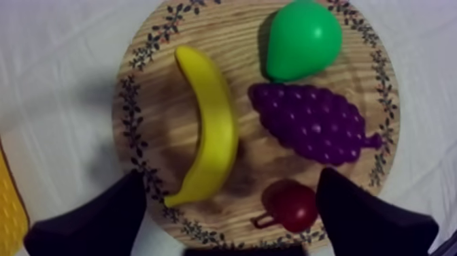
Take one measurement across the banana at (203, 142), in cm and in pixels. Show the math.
Physical size ≈ 13.6 cm
Edge pixels: (199, 200), (209, 58)
Size in the image = √((209 - 199)² + (200 - 58)²) = 142 px
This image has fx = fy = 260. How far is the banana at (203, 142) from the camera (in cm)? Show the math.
Depth = focal length · physical size / size in the image = 260 · 13.6 / 142 = 24.9 cm
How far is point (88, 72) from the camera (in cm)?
25.8
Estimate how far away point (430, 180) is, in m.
0.298
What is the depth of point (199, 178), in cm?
24.5
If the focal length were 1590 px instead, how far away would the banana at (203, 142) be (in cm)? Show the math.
Depth = focal length · physical size / size in the image = 1590 · 13.6 / 142 = 152.3 cm
